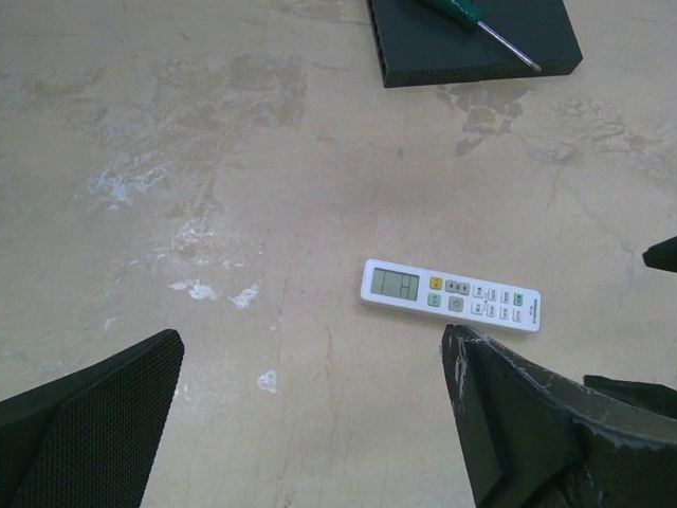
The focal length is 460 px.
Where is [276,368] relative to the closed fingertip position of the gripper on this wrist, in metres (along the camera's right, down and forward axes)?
(-0.042, 0.065, 0.209)

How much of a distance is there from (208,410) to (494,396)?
28.9 centimetres

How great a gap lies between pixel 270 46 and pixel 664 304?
0.440 m

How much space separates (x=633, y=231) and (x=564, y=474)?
16.71 inches

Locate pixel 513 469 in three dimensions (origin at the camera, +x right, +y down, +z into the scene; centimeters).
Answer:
(3.6, 4.5, 9.3)

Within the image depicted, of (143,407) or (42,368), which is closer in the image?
(143,407)

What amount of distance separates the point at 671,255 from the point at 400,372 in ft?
0.661

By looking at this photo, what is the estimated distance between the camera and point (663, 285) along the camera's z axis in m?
0.406

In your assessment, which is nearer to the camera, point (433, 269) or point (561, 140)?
point (433, 269)

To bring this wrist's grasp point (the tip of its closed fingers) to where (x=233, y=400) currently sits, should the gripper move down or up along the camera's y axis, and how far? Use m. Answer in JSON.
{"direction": "down", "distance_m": 0.087}

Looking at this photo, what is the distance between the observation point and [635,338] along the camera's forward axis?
0.389 m

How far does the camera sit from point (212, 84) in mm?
429

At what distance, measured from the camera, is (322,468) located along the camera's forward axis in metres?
0.339

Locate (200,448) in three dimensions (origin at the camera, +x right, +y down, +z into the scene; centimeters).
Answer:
(-10.3, 14.5, 33.6)

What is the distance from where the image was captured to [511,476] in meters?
0.095

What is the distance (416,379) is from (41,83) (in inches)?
16.73

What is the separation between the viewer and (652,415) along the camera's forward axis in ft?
0.258

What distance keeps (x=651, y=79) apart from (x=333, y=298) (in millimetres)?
413

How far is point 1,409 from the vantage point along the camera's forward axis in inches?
3.22

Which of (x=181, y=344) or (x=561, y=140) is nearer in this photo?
(x=181, y=344)

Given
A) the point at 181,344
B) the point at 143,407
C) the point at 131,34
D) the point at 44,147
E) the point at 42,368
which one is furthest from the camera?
the point at 131,34

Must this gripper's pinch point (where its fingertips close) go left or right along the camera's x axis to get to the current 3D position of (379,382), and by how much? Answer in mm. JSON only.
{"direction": "right", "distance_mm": 39}

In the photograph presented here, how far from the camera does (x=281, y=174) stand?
16.03 inches

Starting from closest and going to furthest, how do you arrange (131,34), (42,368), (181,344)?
1. (181,344)
2. (42,368)
3. (131,34)

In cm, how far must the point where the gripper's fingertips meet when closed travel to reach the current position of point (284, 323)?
22.6

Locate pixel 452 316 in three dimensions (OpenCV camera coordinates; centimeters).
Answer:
(9.1, 5.0, 36.3)

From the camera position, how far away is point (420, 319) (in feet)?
1.241
